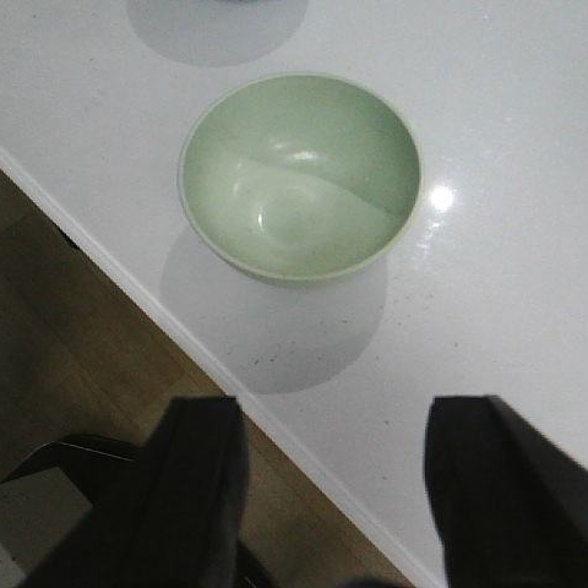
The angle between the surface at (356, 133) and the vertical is 28 deg.
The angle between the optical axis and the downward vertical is 22 deg.
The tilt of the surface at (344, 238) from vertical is 72 deg.
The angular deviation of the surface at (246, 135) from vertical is 27 deg.
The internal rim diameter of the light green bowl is 0.12 meters.
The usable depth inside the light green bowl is 0.05 meters.
